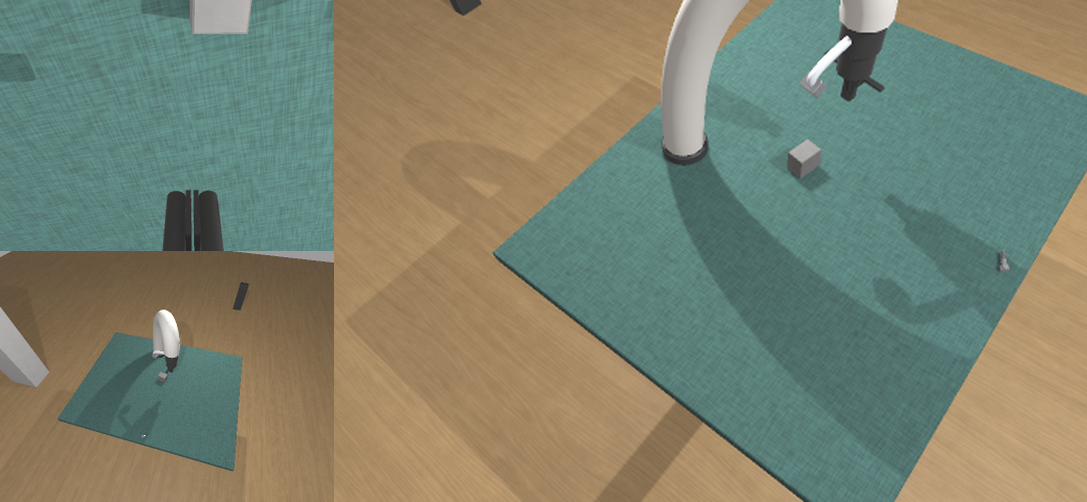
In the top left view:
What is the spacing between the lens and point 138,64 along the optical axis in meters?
0.23

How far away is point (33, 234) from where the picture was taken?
0.36 meters

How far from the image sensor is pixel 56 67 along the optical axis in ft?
0.77

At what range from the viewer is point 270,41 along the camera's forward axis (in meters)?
0.21

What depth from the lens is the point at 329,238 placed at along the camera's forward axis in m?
0.35

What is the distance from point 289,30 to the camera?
0.21 metres

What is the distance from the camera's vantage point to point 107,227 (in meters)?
0.35
